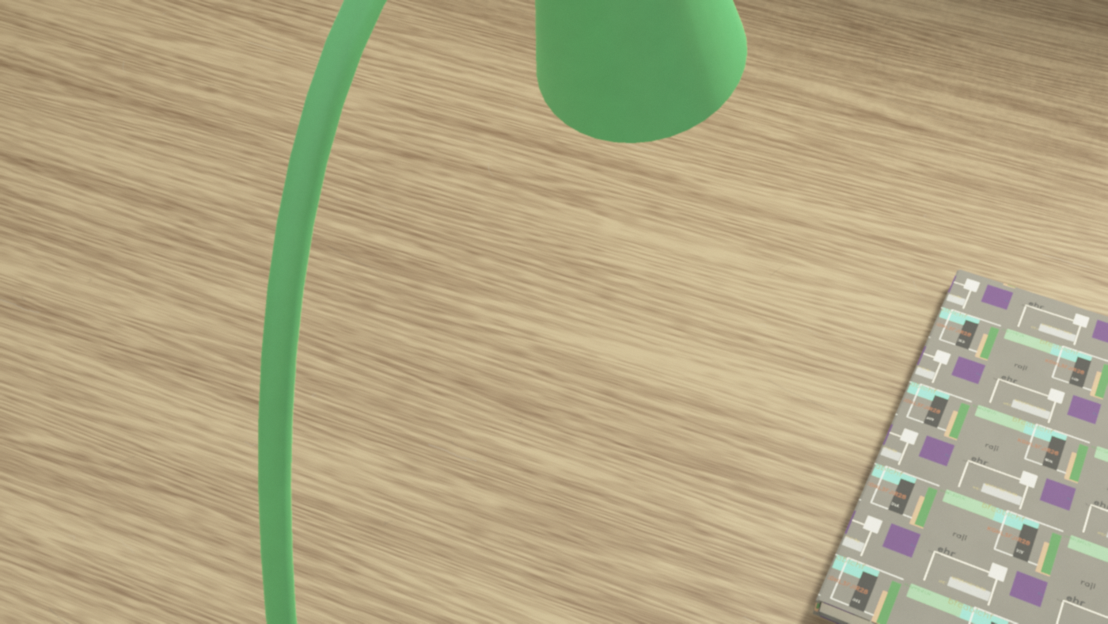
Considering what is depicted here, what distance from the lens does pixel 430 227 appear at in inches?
33.81

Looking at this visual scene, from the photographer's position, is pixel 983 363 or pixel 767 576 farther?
pixel 983 363

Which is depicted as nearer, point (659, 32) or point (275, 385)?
point (275, 385)

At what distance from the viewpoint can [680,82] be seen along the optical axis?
0.462m

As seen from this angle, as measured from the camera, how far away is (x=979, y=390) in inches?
29.79

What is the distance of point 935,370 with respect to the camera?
0.766m

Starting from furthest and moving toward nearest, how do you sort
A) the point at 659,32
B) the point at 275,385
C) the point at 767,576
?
the point at 767,576 → the point at 659,32 → the point at 275,385

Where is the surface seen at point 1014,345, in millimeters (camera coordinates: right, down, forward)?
(247, 18, 779)

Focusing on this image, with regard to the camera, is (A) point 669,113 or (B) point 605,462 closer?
(A) point 669,113

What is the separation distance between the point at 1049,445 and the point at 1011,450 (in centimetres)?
2.1

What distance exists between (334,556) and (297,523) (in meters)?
0.028

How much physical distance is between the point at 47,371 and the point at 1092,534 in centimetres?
54.1

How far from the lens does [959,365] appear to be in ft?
2.522

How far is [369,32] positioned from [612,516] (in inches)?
15.78

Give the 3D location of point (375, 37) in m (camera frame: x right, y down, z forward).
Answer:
(-0.122, -0.188, 0.992)

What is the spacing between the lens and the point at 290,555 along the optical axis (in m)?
0.443

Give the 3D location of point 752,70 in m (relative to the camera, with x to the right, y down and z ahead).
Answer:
(0.133, -0.161, 0.969)

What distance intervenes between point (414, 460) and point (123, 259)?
0.230 meters

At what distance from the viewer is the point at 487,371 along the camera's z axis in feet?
2.558

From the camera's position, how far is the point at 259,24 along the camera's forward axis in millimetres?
1001

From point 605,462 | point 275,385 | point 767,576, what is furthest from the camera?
point 605,462

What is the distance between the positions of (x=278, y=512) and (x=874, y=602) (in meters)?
0.339

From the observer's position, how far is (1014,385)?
759 millimetres
